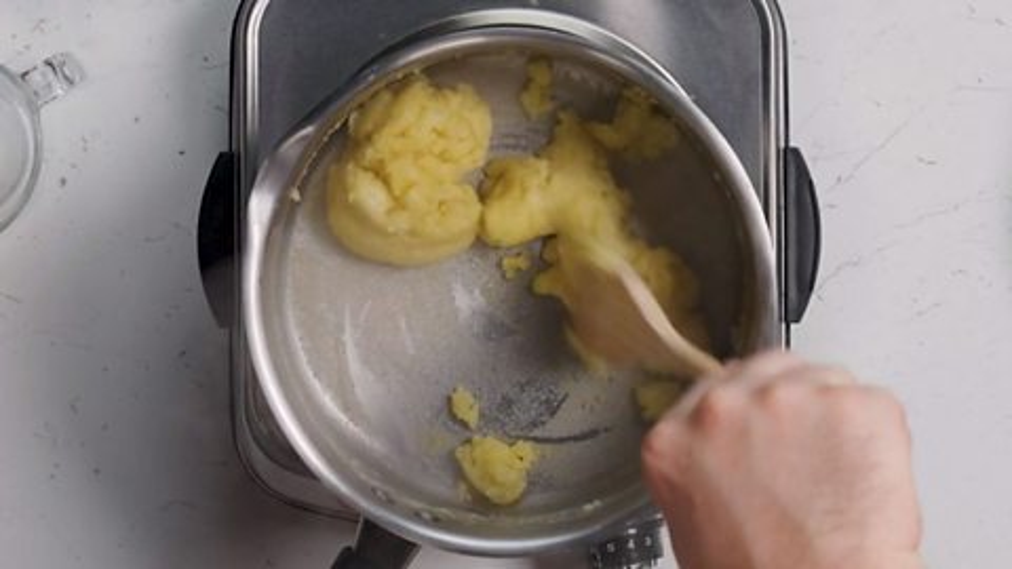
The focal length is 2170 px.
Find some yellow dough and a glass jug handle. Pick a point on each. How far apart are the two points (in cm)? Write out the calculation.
Yellow dough: pixel (587, 209), depth: about 83.0 cm
Glass jug handle: pixel (53, 76), depth: about 89.6 cm
Gap in the image plane: about 22.5 cm
Depth gap = 89.6 - 83.0 = 6.6 cm
Distance = sqrt(gap in the image plane^2 + depth gap^2) = sqrt(22.5^2 + 6.6^2) = 23.4 cm
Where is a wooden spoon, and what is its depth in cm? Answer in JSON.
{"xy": [627, 317], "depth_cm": 79.2}
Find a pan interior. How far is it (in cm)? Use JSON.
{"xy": [483, 334], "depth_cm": 84.4}
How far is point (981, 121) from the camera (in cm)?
90.7
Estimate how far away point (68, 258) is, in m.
0.896
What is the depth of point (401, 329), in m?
0.843
